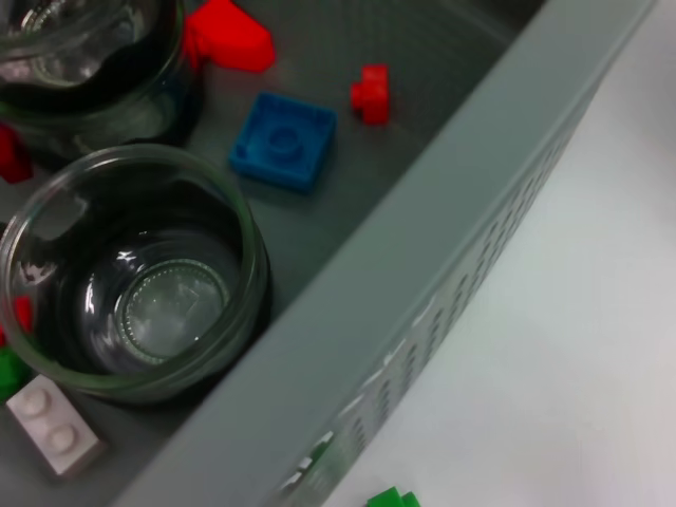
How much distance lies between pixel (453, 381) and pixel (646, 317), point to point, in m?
0.070
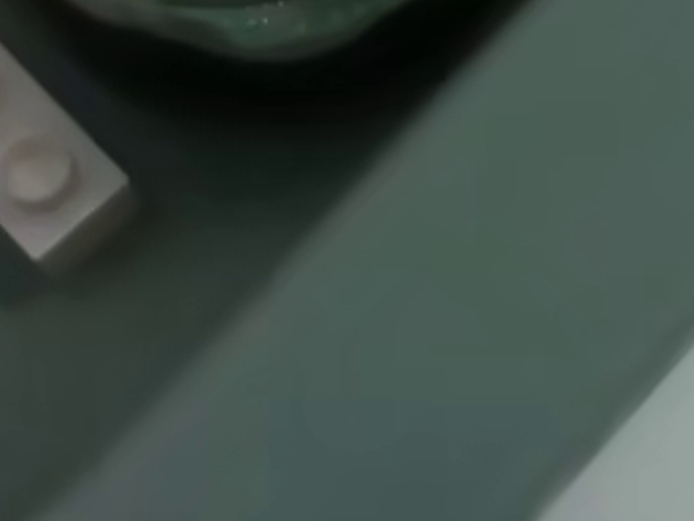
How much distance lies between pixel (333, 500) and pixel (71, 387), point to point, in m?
0.041
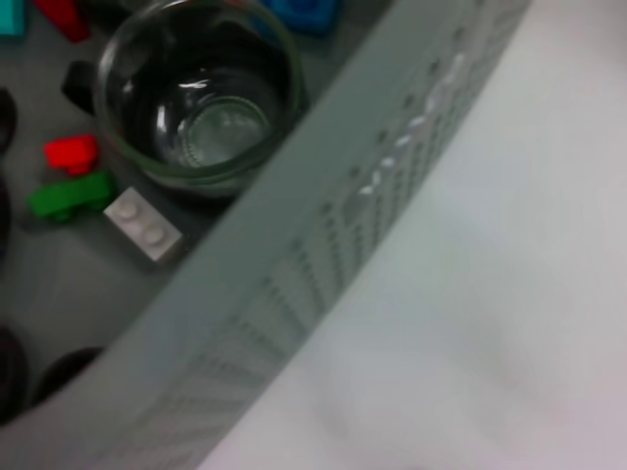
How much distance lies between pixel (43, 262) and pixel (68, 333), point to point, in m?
0.033
